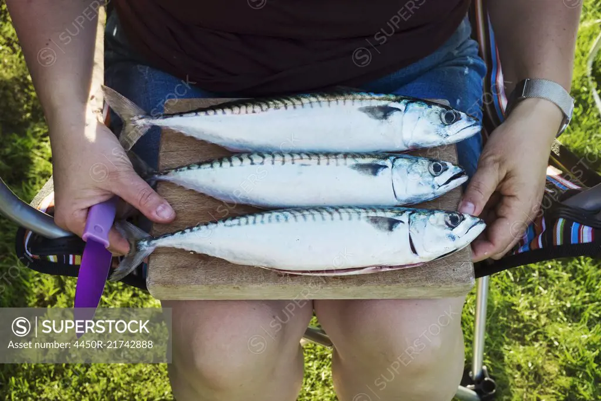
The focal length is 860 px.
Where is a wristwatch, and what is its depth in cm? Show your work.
Location: (544, 93)
Edges: (516, 87), (573, 107)
Size in the image = √((573 - 516)² + (107 - 87)²) = 60 px
Real size ≈ 6.2 cm
Distance = focal length × real size / size in the image = 860 × 6.2 / 60 = 88.9 cm
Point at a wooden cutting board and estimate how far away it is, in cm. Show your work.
Location: (264, 281)
Edges: (154, 226), (471, 284)
Size in the image = √((471 - 154)² + (284 - 226)²) = 322 px
Real size ≈ 29.0 cm
Distance = focal length × real size / size in the image = 860 × 29.0 / 322 = 77.5 cm
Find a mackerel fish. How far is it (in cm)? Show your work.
Location: (307, 123)
Edges: (106, 102), (479, 126)
Size in the image = √((479 - 106)² + (126 - 102)²) = 374 px
Real size ≈ 36.5 cm
Distance = focal length × real size / size in the image = 860 × 36.5 / 374 = 83.9 cm
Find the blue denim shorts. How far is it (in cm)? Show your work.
Location: (414, 82)
Edges: (104, 82), (480, 84)
Size in the image = √((480 - 104)² + (84 - 82)²) = 376 px
Real size ≈ 39.9 cm
Distance = focal length × real size / size in the image = 860 × 39.9 / 376 = 91.3 cm
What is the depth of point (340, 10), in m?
0.832
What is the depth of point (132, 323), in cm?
119.8
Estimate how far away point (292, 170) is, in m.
0.801
